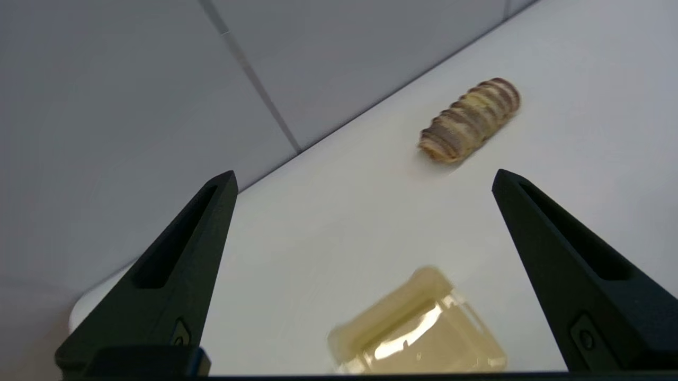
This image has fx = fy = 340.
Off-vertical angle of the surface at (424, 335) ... 87 deg
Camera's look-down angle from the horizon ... 58 deg
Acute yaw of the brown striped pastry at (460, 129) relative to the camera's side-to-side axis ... 38 deg
